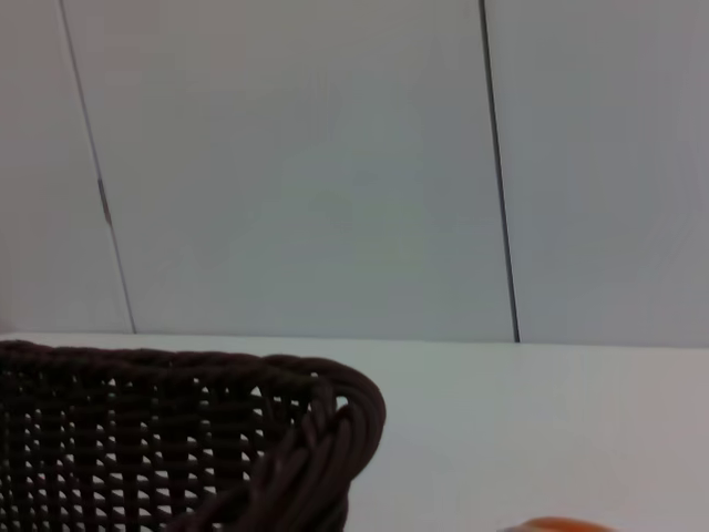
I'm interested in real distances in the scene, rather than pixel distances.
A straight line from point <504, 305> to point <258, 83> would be 0.316 metres long.
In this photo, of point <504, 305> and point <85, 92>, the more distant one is point <85, 92>.
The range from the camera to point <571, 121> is 0.534 metres.
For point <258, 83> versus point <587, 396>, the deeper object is point <258, 83>.
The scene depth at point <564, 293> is 0.586 metres.
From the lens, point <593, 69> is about 0.515 metres away.
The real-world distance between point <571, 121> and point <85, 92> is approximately 0.524 metres.
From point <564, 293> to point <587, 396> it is 0.100 metres.
